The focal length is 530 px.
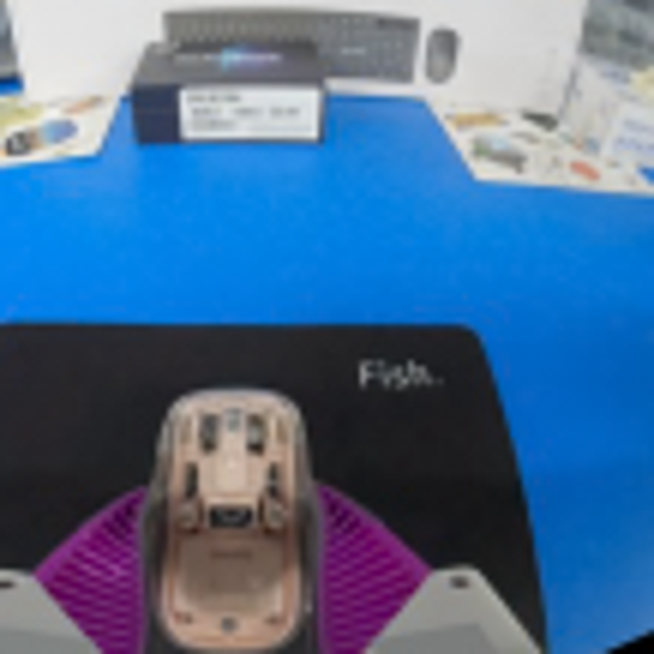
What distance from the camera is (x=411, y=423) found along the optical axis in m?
0.24

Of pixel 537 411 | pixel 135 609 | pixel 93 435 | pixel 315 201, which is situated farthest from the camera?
pixel 315 201

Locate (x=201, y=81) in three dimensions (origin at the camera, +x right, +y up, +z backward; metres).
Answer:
(-0.087, 0.181, -0.348)

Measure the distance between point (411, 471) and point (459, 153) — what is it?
283 mm

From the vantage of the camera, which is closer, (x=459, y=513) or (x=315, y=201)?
(x=459, y=513)

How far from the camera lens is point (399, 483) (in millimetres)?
219

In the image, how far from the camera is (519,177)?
0.40m

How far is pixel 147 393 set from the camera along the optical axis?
0.23 meters

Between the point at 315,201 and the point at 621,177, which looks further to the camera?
the point at 621,177

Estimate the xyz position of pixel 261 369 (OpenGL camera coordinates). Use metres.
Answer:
(-0.031, -0.020, -0.251)

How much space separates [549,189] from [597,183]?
6.5cm

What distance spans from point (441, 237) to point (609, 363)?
0.14 metres

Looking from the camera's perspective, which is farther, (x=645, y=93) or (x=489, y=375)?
(x=645, y=93)

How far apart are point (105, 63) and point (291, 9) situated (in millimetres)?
175

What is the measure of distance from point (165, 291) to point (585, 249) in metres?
0.29

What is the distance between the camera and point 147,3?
0.36 meters

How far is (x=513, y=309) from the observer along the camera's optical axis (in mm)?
298

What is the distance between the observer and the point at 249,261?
302 millimetres

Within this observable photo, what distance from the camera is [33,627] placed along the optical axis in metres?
0.07

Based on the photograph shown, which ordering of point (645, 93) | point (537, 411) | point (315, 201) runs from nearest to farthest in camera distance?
point (537, 411)
point (315, 201)
point (645, 93)

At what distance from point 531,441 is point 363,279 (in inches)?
5.15

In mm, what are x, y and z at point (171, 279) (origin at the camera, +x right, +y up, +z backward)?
(-87, 27, -286)

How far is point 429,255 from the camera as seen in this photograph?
0.32 meters
